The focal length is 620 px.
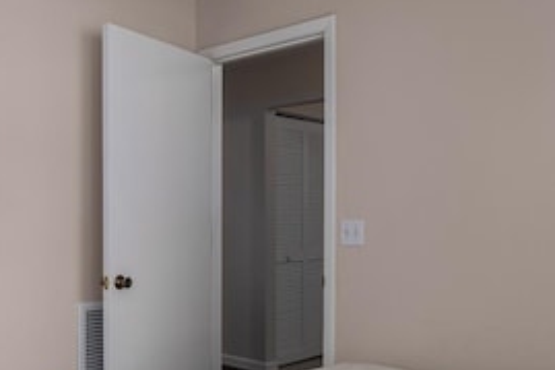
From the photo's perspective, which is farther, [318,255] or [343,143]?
[318,255]

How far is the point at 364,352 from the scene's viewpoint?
2643 mm

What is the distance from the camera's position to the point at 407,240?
2.56 meters

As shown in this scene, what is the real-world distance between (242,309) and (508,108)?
10.1 feet

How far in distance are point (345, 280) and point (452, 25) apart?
1090 mm

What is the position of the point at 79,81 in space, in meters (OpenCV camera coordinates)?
(-0.92, -0.47, 2.83)

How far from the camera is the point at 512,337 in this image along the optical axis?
2289 mm

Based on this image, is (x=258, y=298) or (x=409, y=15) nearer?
(x=409, y=15)

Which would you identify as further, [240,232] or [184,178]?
[240,232]

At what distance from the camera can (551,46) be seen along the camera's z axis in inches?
90.0

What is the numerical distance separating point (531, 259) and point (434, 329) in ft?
1.47

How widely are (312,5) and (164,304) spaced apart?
153 centimetres

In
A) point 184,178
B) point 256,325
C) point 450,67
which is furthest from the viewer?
point 256,325

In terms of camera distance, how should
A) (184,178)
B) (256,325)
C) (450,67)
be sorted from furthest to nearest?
(256,325) → (184,178) → (450,67)

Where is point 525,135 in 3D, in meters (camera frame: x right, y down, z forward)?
(0.85, -0.16, 2.32)

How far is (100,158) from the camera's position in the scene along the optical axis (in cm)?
289

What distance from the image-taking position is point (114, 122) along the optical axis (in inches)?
104

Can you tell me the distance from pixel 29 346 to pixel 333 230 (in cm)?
142

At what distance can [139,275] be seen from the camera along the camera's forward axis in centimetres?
272

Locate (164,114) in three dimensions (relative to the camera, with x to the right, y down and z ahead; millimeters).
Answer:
(-544, -324, 2914)

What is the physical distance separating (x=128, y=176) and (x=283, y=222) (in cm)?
242

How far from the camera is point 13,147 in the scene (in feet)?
8.40

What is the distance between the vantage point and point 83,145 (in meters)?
2.84
